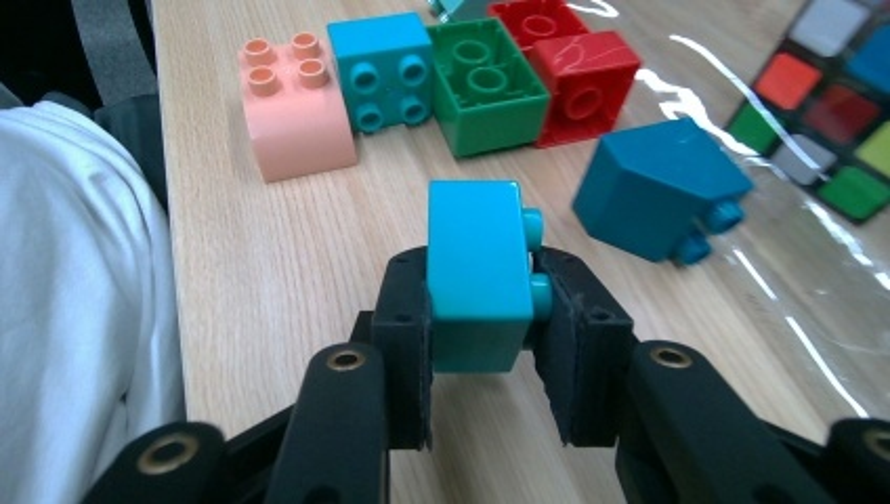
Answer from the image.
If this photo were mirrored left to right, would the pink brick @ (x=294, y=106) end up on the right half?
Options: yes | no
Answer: yes
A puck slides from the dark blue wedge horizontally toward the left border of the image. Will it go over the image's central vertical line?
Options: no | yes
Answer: yes
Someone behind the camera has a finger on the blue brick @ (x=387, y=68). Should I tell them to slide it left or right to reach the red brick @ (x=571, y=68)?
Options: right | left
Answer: right
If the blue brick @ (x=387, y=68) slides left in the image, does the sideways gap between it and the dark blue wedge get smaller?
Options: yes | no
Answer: no
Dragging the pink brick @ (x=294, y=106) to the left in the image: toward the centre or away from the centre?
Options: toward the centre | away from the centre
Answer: away from the centre
